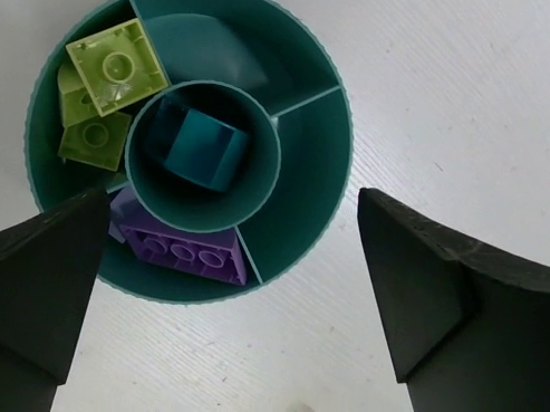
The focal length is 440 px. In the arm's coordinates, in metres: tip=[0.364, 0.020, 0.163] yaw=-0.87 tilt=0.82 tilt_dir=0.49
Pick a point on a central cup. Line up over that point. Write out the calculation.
Central cup: pixel (189, 206)
Spot straight below the gripper: (206, 173)
Error right in the picture ~ -0.009 m
Error up in the picture ~ -0.015 m
Picture right, in the arm's axes = (cos(yaw), sin(yaw)) = (cos(-0.87), sin(-0.87)) = (0.645, -0.764)
Picture up, in the arm's axes = (-sin(yaw), cos(yaw)) = (0.764, 0.645)
Move = error right * picture right + error up * picture up = -0.009 * (0.645, -0.764) + (-0.015) * (0.764, 0.645) = (-0.017, -0.003) m
Target = tip + move = (0.364, 0.020) + (-0.017, -0.003) = (0.347, 0.017) m
Length of the move = sqrt((-0.017)**2 + (-0.003)**2) = 0.017 m
Lined up already (within 0.02 m)? 0.017 < 0.02, so yes
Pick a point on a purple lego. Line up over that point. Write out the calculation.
Purple lego: pixel (203, 255)
Spot straight below the gripper: (206, 173)
Error right in the picture ~ -0.002 m
Error up in the picture ~ -0.040 m
Picture right, in the arm's axes = (cos(yaw), sin(yaw)) = (cos(-0.87), sin(-0.87)) = (0.645, -0.764)
Picture up, in the arm's axes = (-sin(yaw), cos(yaw)) = (0.764, 0.645)
Move = error right * picture right + error up * picture up = -0.002 * (0.645, -0.764) + (-0.040) * (0.764, 0.645) = (-0.032, -0.024) m
Target = tip + move = (0.364, 0.020) + (-0.032, -0.024) = (0.332, -0.004) m
Length of the move = sqrt((-0.032)**2 + (-0.024)**2) = 0.040 m
Lined up already (within 0.02 m)? 0.040 >= 0.02, so no
